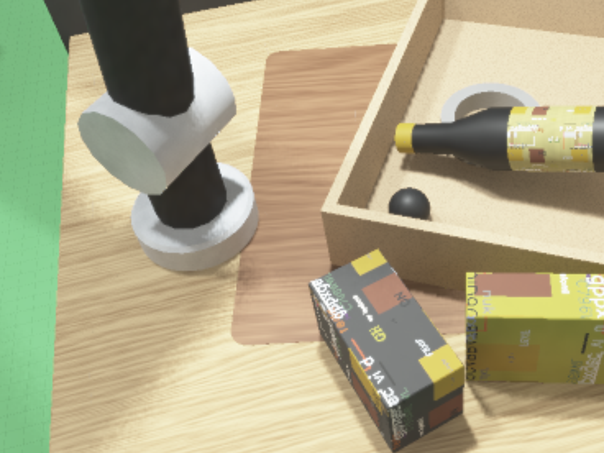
Looking at the point at column 586, row 43 and the box at column 388, row 350, the one further back is the point at column 586, row 43.
The distance from the box at column 388, row 350 to the point at column 227, row 137 is 37.0 cm.
Of the point at column 462, row 27 and the point at column 4, row 283, the camera is closer to the point at column 462, row 27.
